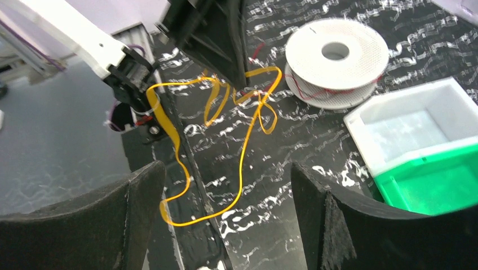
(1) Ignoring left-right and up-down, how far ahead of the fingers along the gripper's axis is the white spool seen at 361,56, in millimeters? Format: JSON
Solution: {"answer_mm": 344}
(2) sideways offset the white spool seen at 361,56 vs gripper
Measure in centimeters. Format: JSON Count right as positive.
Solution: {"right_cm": 25.2}
